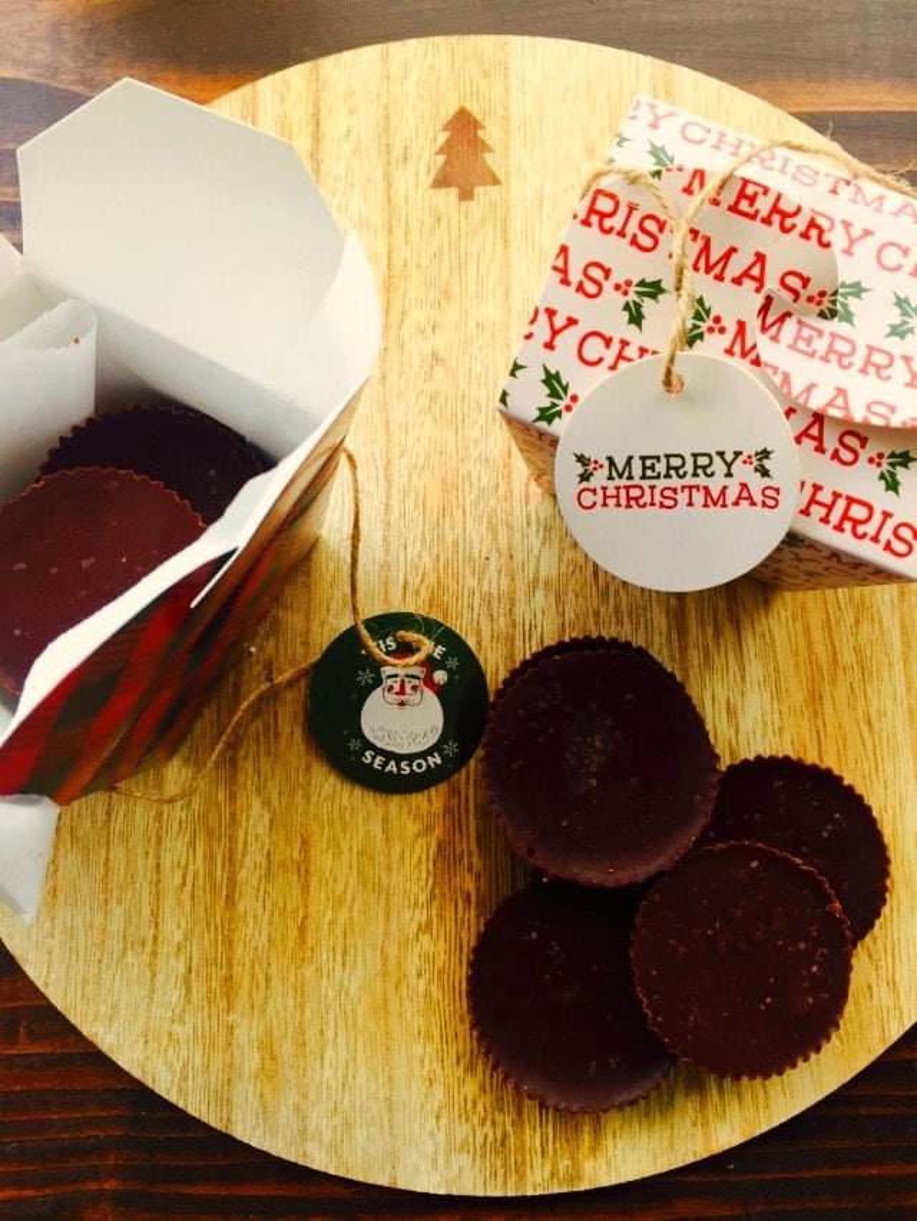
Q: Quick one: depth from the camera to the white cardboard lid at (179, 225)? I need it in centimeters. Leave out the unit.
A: 43.3
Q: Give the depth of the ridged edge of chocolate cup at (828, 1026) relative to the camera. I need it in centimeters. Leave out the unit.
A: 46.7
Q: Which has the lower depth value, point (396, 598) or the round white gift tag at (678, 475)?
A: round white gift tag at (678, 475)
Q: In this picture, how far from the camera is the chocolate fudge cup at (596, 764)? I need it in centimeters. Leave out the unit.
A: 47.4
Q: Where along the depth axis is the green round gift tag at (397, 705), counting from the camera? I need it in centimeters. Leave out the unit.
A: 49.5
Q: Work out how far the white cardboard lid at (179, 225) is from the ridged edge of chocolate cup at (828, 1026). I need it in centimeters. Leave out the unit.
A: 25.8
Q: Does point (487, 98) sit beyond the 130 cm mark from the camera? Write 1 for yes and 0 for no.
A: 0
